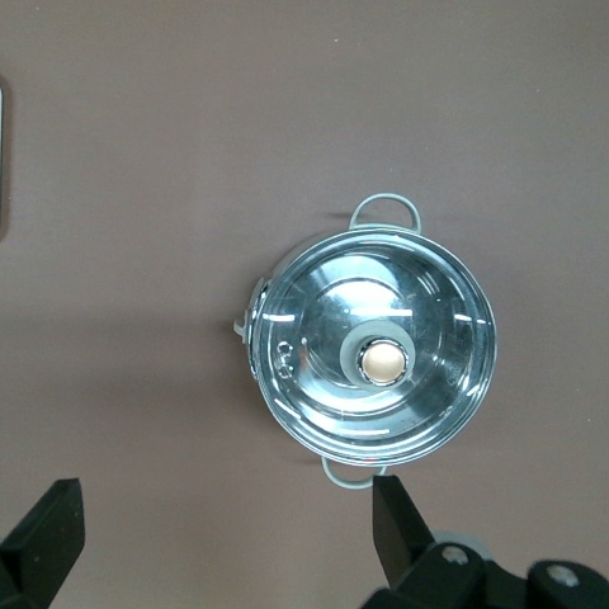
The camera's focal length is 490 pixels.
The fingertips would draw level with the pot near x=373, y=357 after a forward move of 27 cm.
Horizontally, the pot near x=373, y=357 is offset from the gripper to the right.
